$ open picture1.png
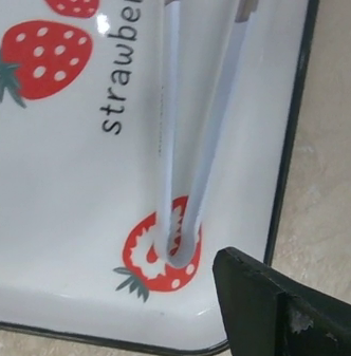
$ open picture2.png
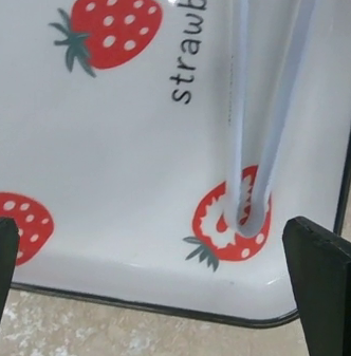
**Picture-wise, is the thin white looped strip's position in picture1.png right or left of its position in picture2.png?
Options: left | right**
left

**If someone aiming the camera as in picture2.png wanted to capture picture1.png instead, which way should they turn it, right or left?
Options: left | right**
right

